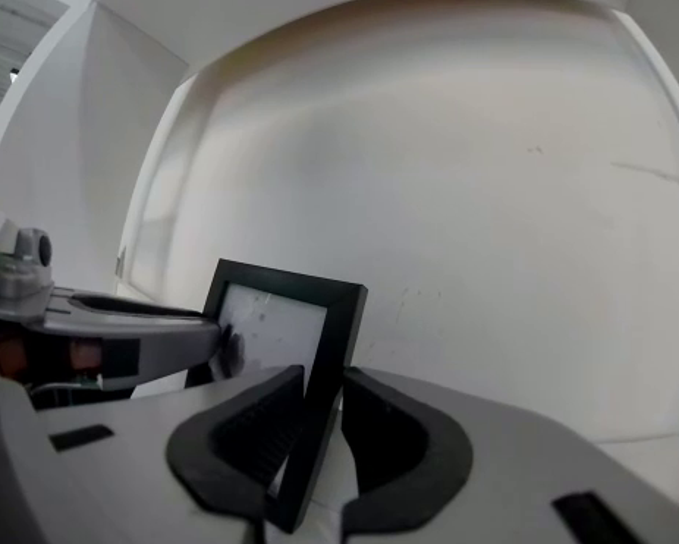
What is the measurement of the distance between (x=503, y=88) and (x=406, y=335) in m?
0.231

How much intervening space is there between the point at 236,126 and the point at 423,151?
30.4 centimetres

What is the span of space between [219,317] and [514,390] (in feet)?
0.685

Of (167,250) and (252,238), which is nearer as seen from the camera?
(252,238)

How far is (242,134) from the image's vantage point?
11.27 inches

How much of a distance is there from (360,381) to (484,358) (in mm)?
94

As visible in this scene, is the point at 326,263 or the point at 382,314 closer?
the point at 382,314

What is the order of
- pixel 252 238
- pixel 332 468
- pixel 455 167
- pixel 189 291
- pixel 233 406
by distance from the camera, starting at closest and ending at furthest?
pixel 233 406 → pixel 332 468 → pixel 455 167 → pixel 252 238 → pixel 189 291

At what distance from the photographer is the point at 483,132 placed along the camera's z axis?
0.146 meters

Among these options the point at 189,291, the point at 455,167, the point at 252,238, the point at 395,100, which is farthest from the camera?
the point at 189,291

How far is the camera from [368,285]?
0.172 m

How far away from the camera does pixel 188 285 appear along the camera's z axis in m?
0.288

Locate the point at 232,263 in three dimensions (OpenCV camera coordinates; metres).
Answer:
(-0.077, -0.006, 0.149)

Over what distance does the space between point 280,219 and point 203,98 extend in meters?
0.494

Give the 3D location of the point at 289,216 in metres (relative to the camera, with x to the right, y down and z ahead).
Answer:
(-0.051, -0.057, 0.219)

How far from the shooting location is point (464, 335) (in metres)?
0.137

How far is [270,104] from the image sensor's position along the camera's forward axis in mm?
269

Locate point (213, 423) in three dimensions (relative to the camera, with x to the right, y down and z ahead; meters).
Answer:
(-0.037, 0.046, 0.054)

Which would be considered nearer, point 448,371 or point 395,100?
point 448,371

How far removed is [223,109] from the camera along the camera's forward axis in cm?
33.4

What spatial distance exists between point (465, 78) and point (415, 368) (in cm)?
26.0

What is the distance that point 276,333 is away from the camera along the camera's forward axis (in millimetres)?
129

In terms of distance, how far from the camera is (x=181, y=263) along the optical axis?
308mm
